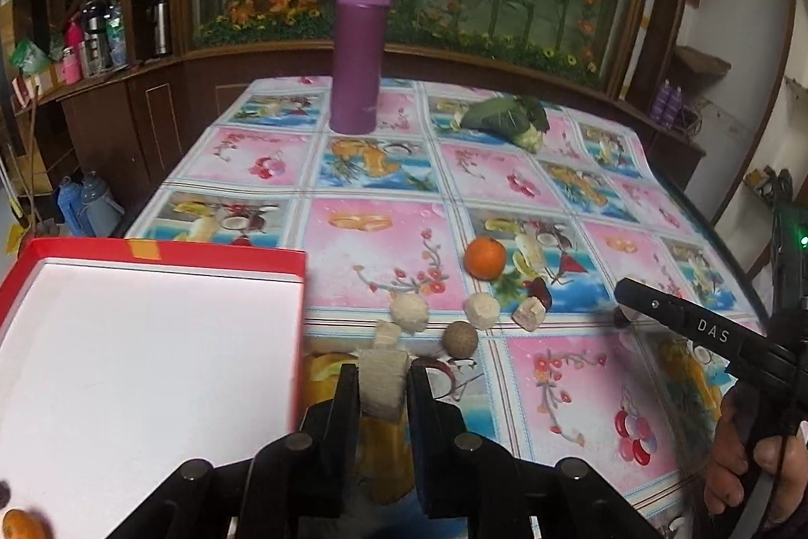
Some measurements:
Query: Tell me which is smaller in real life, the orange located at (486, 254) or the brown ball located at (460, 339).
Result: The brown ball.
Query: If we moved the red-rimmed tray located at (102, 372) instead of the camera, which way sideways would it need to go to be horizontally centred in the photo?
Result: Right.
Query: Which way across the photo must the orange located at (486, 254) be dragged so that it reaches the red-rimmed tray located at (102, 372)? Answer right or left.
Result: Left.
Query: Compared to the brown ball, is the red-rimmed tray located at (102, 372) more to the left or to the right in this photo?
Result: Left.
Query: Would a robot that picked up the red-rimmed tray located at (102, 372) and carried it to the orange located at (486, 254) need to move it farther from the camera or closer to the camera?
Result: Farther.
